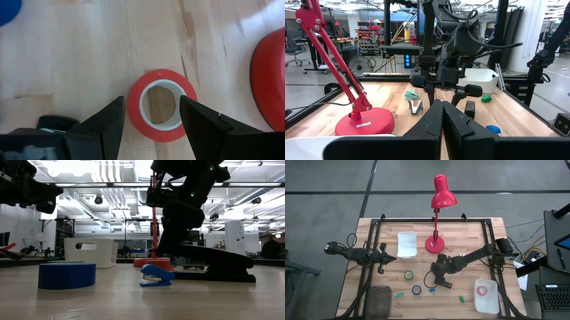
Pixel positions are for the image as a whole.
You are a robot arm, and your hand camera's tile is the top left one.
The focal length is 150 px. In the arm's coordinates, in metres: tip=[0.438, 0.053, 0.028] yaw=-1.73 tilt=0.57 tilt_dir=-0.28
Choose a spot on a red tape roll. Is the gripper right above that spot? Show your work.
Red tape roll: at (161, 105)
Spot straight below the gripper: (149, 105)
Error right in the image ≈ 0.012 m
Error up in the image ≈ 0.000 m
Image right, in the arm's axes = (cos(yaw), sin(yaw)) = (cos(-1.73), sin(-1.73)) = (-0.159, -0.987)
Image up, in the arm's axes = (-sin(yaw), cos(yaw)) = (0.987, -0.159)
Move = error right × image right + error up × image up = 0.012 × (-0.159, -0.987) + 0.000 × (0.987, -0.159) = (-0.002, -0.012) m
Target = tip + move = (0.438, 0.053) + (-0.002, -0.012) = (0.436, 0.041) m
Distance to move = √((-0.002)² + (-0.012)²) = 0.012 m
Lined up (within 0.02 m)? 0.012 < 0.02, so yes
